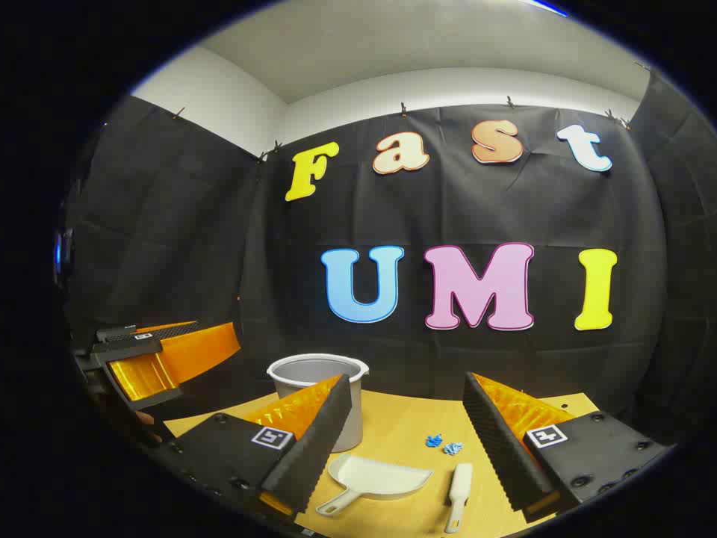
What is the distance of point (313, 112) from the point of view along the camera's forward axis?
1.18 metres

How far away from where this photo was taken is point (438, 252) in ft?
2.33

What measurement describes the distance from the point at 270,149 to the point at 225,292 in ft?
3.25

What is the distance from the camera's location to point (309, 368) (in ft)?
1.82

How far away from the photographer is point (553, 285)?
52.1 cm

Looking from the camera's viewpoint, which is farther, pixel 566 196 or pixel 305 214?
pixel 305 214

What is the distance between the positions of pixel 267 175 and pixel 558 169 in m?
1.37

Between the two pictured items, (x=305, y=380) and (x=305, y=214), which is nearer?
(x=305, y=380)

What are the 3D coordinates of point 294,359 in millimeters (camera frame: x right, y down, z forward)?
(-169, 252, 550)

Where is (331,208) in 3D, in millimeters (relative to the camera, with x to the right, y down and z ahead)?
(-112, -272, 931)

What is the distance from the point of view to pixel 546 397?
480 mm

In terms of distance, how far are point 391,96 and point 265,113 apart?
0.90 m

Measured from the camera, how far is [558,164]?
525 mm

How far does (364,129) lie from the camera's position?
92.6 cm

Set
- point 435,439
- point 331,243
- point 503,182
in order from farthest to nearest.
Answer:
point 331,243, point 503,182, point 435,439

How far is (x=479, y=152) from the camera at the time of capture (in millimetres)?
672

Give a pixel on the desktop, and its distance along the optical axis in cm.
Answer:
[399, 429], 50.3 cm

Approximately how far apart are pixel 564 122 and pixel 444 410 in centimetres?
131.0
